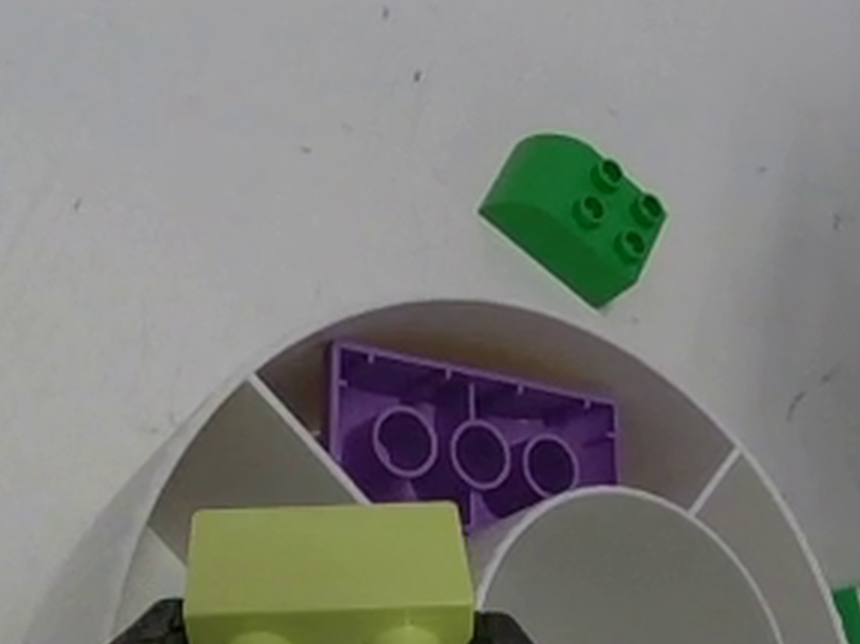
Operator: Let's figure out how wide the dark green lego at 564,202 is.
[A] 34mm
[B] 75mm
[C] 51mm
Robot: C
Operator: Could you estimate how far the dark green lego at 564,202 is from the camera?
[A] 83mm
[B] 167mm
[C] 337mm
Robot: C
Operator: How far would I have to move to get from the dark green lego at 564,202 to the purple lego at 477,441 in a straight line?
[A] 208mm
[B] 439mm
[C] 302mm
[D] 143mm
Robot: D
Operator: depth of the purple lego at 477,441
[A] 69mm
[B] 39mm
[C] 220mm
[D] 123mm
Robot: C
